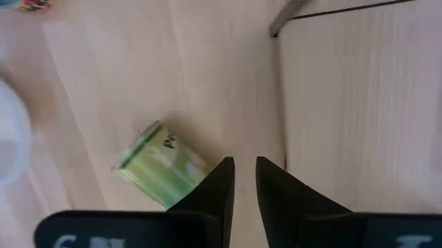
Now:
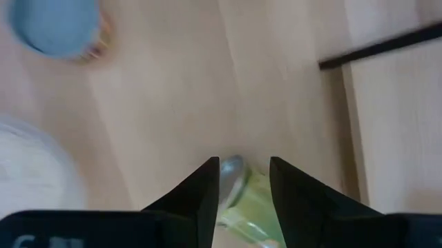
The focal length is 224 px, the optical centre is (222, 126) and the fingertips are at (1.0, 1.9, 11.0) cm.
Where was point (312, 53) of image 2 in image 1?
[265, 17]
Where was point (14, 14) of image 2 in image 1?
out of view
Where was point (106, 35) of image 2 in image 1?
out of view
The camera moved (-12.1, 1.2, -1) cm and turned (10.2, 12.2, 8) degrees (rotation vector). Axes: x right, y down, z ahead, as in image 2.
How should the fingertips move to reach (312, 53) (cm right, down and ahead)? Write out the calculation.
Match in image 1: (265, 17)
Lens distortion: small
Without the rotation = (265, 17) rotated by (-10.2, -12.2, -8) degrees = (204, 62)
Shift in x = 204 - 312 = -108 px
Pixels from centre = 204 - 222 = -18 px
Depth = (focal length * move right - pixels from centre * move ahead) / shift = (224 * (-12.1) - (-18) * (-1)) / (-108) = (-2710.4 - 18) / (-108) = -2728.4 / (-108) = 25.3 cm
Right of the camera = (x - centre x) * depth / focal length = (312 - 222) * 25.3 / 224 = 10.2 cm
Down from the camera = (y - centre y) * depth / focal length = (53 - 126) * 25.3 / 224 = -8.2 cm
Offset = (right, down, depth) - fingertips = (10.2, -8.2, 25.3) - (1.0, 1.9, 11.0) = (9.2, -10.1, 14.3) cm
Between the fingers? no
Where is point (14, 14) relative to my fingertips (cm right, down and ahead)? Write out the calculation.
Match in image 1: out of view, so can't triangulate
Depth by eye ~ 16.9 cm
Right of the camera ~ -15.9 cm
Down from the camera ~ -8.6 cm
Offset = (right, down, depth) - fingertips = (-15.9, -8.6, 16.9) - (1.0, 1.9, 11.0) = (-16.9, -10.5, 5.9) cm
Between the fingers? no
